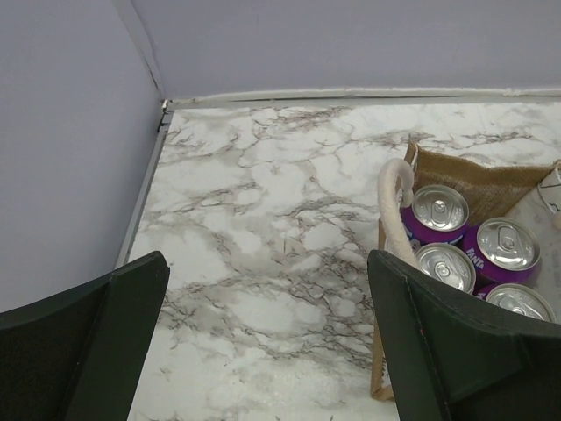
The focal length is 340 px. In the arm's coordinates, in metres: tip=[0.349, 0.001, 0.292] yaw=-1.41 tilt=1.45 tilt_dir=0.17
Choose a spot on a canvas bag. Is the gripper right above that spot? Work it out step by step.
Canvas bag: pixel (492, 190)
Going straight down, the gripper lands at: (296, 366)
Error right in the image ≈ 0.205 m
Error up in the image ≈ 0.138 m
Image right, in the arm's axes = (cos(yaw), sin(yaw)) = (cos(-1.41), sin(-1.41)) = (0.160, -0.987)
Image up, in the arm's axes = (-sin(yaw), cos(yaw)) = (0.987, 0.160)
Move = error right × image right + error up × image up = 0.205 × (0.160, -0.987) + 0.138 × (0.987, 0.160) = (0.169, -0.180) m
Goal = tip + move = (0.349, 0.001) + (0.169, -0.180) = (0.518, -0.179) m
Distance to move = √(0.169² + (-0.180)²) = 0.247 m
Lined up (within 0.02 m)? 0.247 ≥ 0.02, so no
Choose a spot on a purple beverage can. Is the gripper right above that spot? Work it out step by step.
Purple beverage can: pixel (435, 218)
Going straight down, the gripper lands at: (296, 366)
Error right in the image ≈ 0.143 m
Error up in the image ≈ 0.111 m
Image right, in the arm's axes = (cos(yaw), sin(yaw)) = (cos(-1.41), sin(-1.41)) = (0.160, -0.987)
Image up, in the arm's axes = (-sin(yaw), cos(yaw)) = (0.987, 0.160)
Move = error right × image right + error up × image up = 0.143 × (0.160, -0.987) + 0.111 × (0.987, 0.160) = (0.132, -0.123) m
Goal = tip + move = (0.349, 0.001) + (0.132, -0.123) = (0.481, -0.122) m
Distance to move = √(0.132² + (-0.123)²) = 0.180 m
Lined up (within 0.02 m)? 0.180 ≥ 0.02, so no
